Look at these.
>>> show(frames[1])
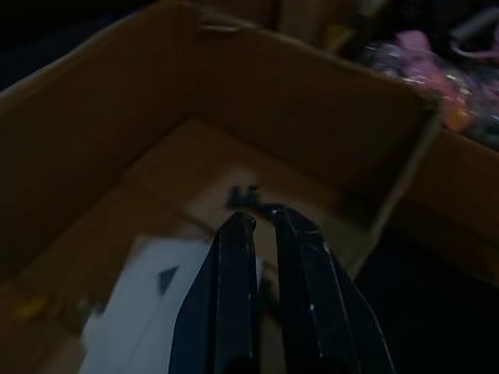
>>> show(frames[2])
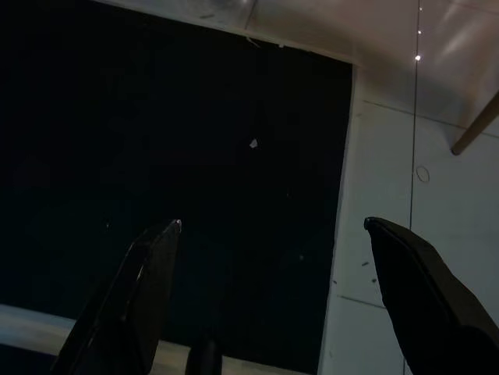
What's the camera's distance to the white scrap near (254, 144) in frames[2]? Roughly 32.5 in from the viewpoint.
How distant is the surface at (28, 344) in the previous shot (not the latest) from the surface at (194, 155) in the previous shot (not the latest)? Around 11.0 in.
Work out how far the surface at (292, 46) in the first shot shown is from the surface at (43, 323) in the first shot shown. 14.8 in or so.
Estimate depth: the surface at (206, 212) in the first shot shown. The surface at (206, 212) in the first shot shown sits about 20.4 in away.
